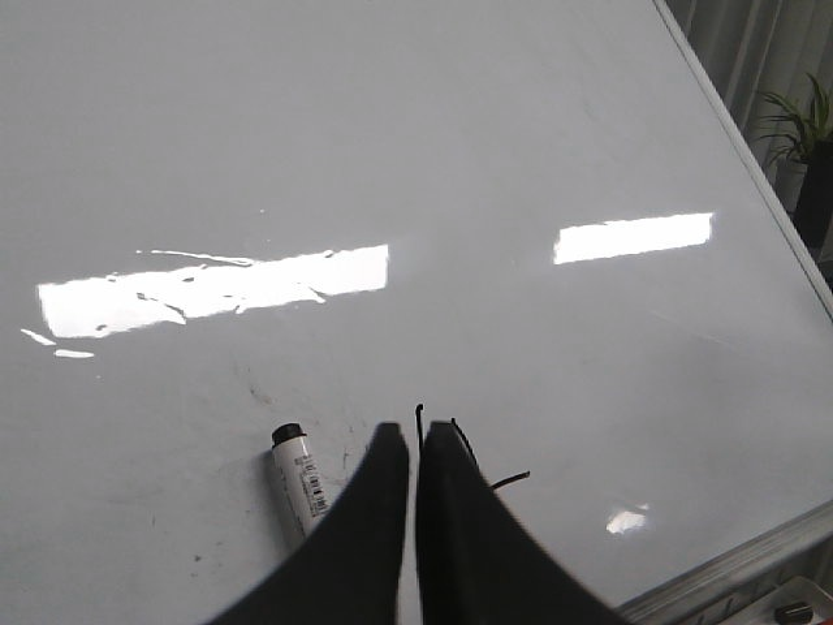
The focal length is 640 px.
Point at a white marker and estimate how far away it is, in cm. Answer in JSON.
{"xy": [290, 452], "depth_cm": 27.6}
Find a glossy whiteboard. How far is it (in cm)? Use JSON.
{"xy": [331, 215], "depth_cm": 36.5}
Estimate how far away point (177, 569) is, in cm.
25.8
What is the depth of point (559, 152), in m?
0.490
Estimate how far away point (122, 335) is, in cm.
28.6
